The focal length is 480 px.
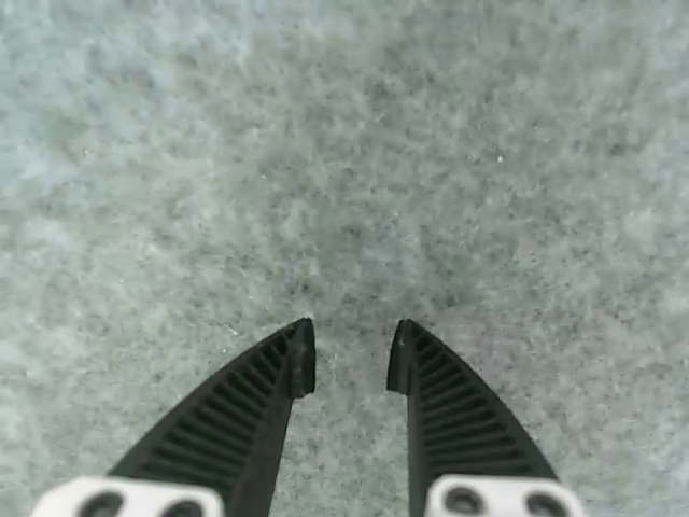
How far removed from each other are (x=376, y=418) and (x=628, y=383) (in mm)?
71

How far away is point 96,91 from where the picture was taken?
12.0cm

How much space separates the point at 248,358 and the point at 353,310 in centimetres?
3.4

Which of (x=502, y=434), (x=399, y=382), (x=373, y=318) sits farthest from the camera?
(x=373, y=318)

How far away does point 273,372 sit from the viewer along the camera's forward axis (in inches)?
4.23

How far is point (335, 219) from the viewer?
12.7 centimetres

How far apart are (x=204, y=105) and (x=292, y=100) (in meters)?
0.02

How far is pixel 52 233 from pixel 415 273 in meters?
0.10

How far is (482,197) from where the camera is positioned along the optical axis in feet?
0.41

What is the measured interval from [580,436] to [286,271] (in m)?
0.10

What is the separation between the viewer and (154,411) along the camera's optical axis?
0.14 m

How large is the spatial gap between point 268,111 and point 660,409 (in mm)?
135

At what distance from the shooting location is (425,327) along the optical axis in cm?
13.3

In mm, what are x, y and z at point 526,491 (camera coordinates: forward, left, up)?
(75, -26, -36)

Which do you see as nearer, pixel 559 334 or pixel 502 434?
pixel 502 434

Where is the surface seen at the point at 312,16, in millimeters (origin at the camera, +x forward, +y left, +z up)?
(117, 10, 58)

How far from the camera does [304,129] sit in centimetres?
12.2

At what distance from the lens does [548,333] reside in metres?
0.13

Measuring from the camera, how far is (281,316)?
132 millimetres

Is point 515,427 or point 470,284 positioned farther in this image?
point 470,284

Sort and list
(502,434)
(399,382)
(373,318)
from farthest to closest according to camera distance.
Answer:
(373,318) > (399,382) > (502,434)

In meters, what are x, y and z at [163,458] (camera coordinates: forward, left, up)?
(0.083, 0.032, -0.034)

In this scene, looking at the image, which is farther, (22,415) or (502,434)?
(22,415)
